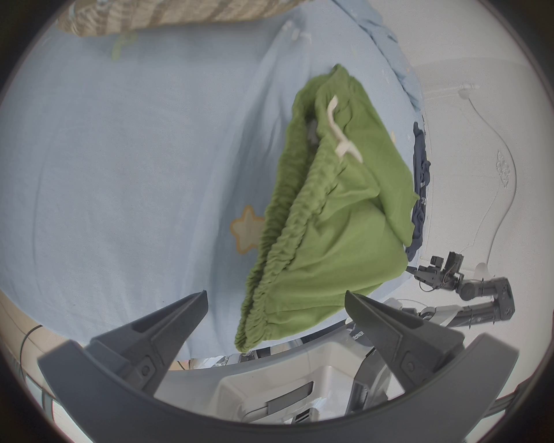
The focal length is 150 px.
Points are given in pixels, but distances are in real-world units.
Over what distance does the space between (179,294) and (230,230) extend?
0.207ft

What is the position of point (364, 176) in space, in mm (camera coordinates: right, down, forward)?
(78, -40, 119)

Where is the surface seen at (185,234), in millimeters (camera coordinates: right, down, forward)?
(-62, 9, 92)

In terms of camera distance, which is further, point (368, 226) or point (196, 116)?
point (368, 226)

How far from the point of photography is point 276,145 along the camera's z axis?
0.123 metres

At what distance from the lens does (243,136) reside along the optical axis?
106mm

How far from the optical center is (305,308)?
0.140m

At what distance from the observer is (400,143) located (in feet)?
1.064

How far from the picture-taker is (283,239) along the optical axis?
0.084m

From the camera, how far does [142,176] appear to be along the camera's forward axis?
7.2 cm

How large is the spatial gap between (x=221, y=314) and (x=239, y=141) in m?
0.142

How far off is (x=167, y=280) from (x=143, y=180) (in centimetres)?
7.0

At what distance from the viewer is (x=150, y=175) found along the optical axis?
75mm

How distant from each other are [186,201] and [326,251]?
0.119 meters

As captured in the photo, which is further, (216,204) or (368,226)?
(368,226)

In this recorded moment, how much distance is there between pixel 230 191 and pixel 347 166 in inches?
3.49

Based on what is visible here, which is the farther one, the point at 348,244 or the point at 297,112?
the point at 348,244

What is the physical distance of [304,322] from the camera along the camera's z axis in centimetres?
13.6

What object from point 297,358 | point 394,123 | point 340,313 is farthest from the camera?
point 394,123

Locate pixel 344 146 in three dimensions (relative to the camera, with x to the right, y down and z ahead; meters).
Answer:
(0.049, -0.054, 0.095)

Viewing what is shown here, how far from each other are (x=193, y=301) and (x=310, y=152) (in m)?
0.121

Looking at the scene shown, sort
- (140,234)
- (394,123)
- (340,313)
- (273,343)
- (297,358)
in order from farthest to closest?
(394,123)
(340,313)
(297,358)
(273,343)
(140,234)

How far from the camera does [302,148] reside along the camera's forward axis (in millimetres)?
96
